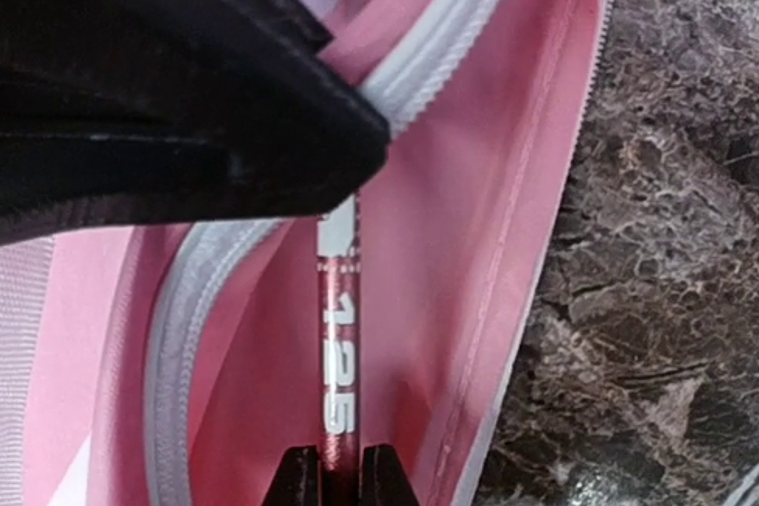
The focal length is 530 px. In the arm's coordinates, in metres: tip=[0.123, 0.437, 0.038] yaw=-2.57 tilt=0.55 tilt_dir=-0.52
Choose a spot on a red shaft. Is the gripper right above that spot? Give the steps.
Red shaft: pixel (338, 368)
Spot straight below the gripper: (339, 468)
Gap right in the image: about 0.005 m
Gap up in the image: about 0.026 m
Image right, in the arm's axes = (cos(yaw), sin(yaw)) = (cos(-2.57), sin(-2.57)) = (-0.841, -0.541)
Image up, in the arm's axes = (-sin(yaw), cos(yaw)) = (0.541, -0.841)
Move = gap right * image right + gap up * image up = 0.005 * (-0.841, -0.541) + 0.026 * (0.541, -0.841) = (0.010, -0.025) m
Target = tip + move = (0.123, 0.437) + (0.010, -0.025) = (0.133, 0.412) m
Length of the move = sqrt(0.010^2 + (-0.025)^2) = 0.027 m
Lined up (within 0.02 m)? 0.027 >= 0.02, so no
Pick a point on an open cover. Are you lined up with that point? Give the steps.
Open cover: pixel (507, 56)
Spot straight below the gripper: (339, 468)
Gap right in the image: about 0.031 m
Gap up in the image: about 0.082 m
Image right, in the arm's axes = (cos(yaw), sin(yaw)) = (cos(-2.57), sin(-2.57)) = (-0.841, -0.541)
Image up, in the arm's axes = (-sin(yaw), cos(yaw)) = (0.541, -0.841)
Move = gap right * image right + gap up * image up = 0.031 * (-0.841, -0.541) + 0.082 * (0.541, -0.841) = (0.018, -0.086) m
Target = tip + move = (0.123, 0.437) + (0.018, -0.086) = (0.141, 0.351) m
Length of the move = sqrt(0.018^2 + (-0.086)^2) = 0.088 m
Lined up (within 0.02 m)? 0.088 >= 0.02, so no
